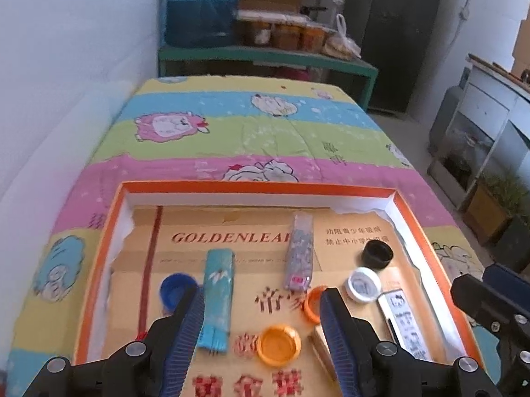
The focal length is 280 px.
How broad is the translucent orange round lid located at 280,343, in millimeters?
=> 31 mm.
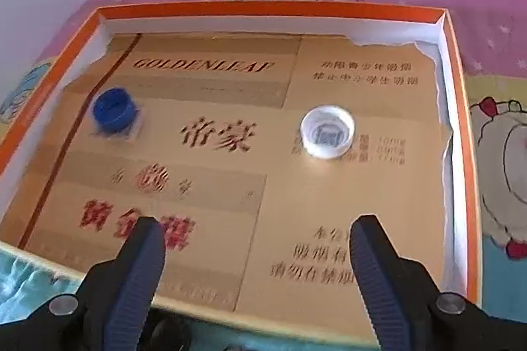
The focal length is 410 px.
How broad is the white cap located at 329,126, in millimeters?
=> 31 mm.
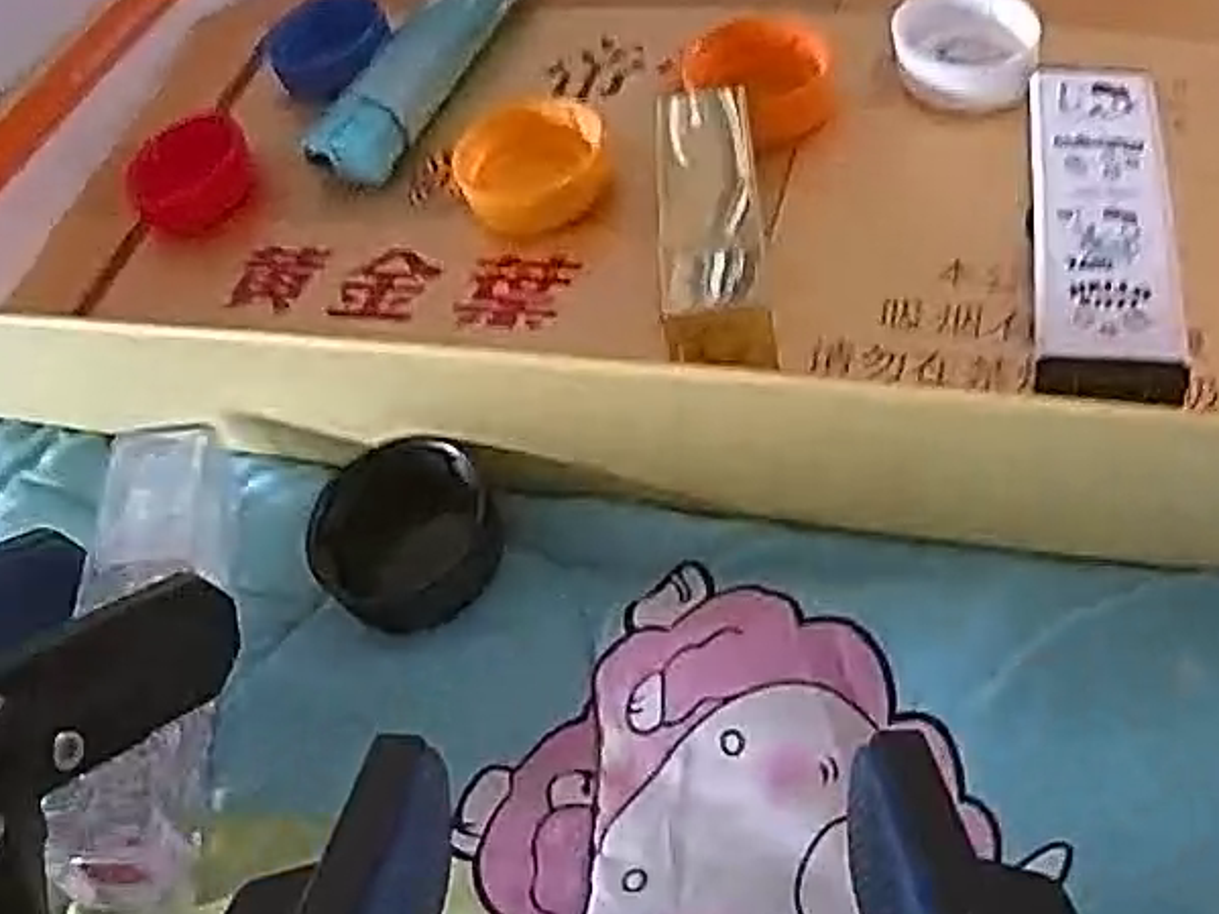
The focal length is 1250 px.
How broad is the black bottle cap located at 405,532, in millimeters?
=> 31 mm.
